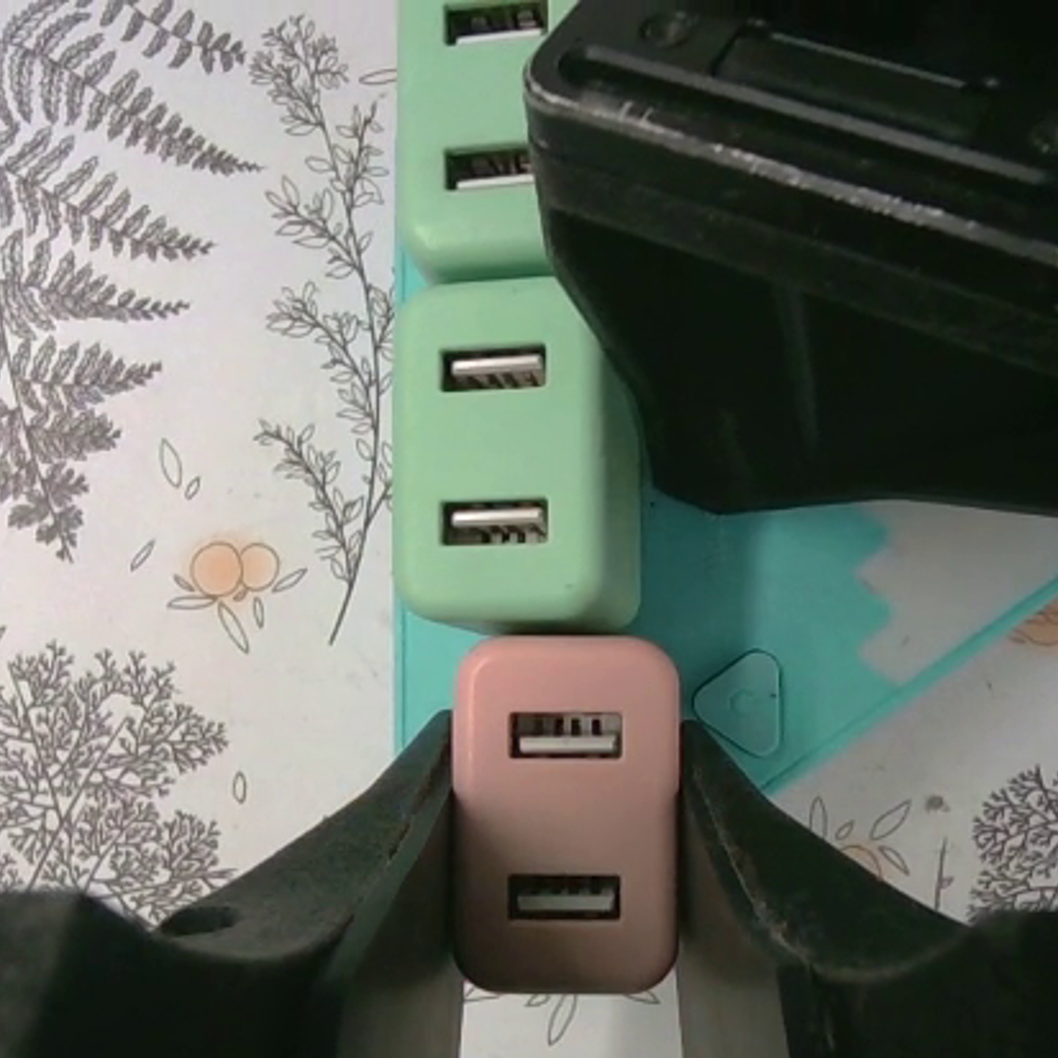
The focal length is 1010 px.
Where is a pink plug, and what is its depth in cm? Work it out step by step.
Pixel: (567, 718)
Opposite edges: (567, 639), (567, 992)
Size in pixels = 992 - 639 = 353 px
Actual size: about 3.9 cm
Distance from the camera = focal length * actual size / size in pixels = 1010 * 3.9 / 353 = 11.2 cm
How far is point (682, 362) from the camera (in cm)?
11.5
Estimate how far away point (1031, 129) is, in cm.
7.1
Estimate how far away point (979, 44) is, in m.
0.075
